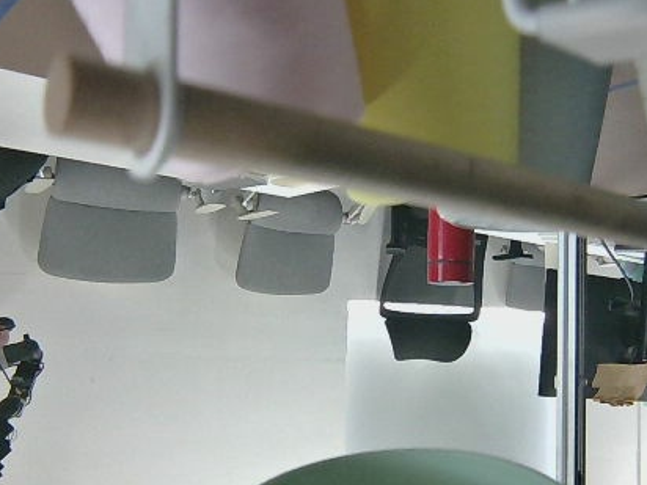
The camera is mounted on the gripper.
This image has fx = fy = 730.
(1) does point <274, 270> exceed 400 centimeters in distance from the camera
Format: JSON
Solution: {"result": false}
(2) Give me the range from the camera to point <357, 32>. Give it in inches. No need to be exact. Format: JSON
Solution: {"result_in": 8}
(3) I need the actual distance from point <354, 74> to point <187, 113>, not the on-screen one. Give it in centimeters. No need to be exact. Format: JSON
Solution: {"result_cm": 9}
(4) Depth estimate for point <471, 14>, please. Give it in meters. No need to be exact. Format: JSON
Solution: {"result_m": 0.22}
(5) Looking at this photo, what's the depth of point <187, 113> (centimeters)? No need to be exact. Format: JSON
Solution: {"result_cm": 12}
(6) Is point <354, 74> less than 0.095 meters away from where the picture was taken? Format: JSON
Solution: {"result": false}
